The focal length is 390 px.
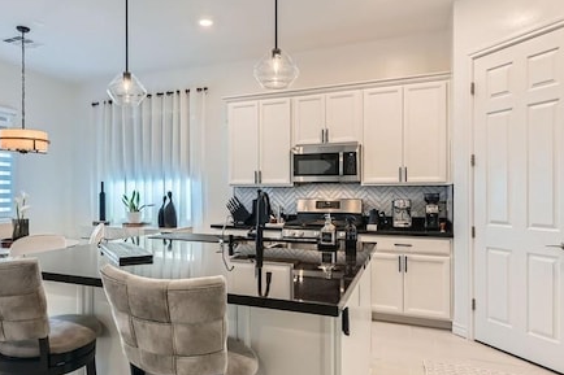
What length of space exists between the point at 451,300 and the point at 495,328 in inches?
16.8

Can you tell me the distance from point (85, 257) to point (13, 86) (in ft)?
13.6

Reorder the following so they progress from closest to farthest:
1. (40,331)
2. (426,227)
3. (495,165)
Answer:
(40,331)
(495,165)
(426,227)

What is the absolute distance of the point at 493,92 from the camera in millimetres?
3458

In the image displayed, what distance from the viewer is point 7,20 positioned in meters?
3.63

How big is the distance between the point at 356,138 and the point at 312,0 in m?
1.48

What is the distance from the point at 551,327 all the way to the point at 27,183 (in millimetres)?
6042

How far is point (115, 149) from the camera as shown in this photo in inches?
223

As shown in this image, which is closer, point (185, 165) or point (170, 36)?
point (170, 36)

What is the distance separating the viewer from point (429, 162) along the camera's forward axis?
4081mm

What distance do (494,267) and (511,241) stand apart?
0.88 ft

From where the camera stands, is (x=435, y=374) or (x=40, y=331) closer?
(x=40, y=331)

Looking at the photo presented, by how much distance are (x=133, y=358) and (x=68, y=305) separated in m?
1.02

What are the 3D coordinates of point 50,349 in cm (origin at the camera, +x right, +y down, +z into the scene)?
(-102, 72, 161)

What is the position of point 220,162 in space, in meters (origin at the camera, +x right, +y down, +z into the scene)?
(-0.85, -0.33, 5.21)

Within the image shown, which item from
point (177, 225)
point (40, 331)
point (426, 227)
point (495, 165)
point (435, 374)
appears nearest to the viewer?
point (40, 331)

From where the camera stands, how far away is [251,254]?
7.43ft

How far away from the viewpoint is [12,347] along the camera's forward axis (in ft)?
5.22

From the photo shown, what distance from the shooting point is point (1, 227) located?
4031 mm

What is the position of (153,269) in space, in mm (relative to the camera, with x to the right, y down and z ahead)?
(-615, 392, 1798)

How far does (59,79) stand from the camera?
5677 millimetres

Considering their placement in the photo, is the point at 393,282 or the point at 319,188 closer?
the point at 393,282

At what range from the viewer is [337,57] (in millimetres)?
4751
